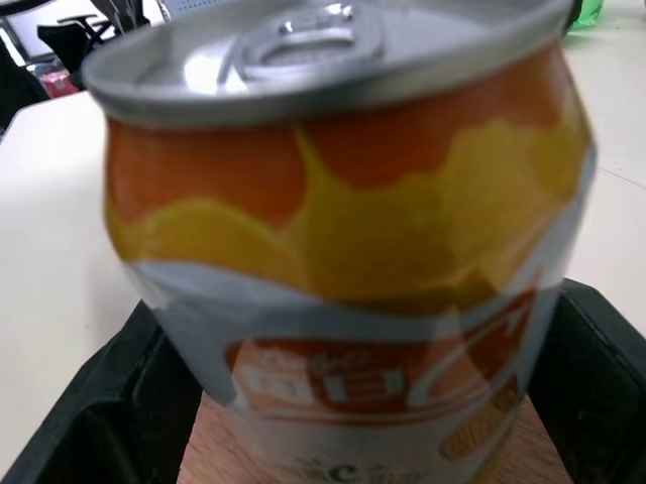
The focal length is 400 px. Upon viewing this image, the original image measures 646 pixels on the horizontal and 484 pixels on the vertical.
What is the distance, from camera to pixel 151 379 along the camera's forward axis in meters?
0.06

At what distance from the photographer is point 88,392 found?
0.06 metres

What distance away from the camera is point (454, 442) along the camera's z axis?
0.07 m

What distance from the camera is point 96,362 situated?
2.47 inches

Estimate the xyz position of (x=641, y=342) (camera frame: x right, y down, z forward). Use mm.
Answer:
(50, 16, 61)

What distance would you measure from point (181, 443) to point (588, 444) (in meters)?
0.07

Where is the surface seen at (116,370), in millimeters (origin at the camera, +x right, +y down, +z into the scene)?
(-31, 20, 61)

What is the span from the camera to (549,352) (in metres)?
0.07

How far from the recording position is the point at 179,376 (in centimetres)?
7.1

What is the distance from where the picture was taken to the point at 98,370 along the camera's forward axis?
61 mm

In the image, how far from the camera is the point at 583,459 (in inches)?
2.53

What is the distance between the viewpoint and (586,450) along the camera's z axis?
6.4 centimetres

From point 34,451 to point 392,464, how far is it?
52 millimetres

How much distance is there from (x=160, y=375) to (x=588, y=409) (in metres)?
0.07

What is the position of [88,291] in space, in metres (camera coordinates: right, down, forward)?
(-0.123, 0.027, 0.213)
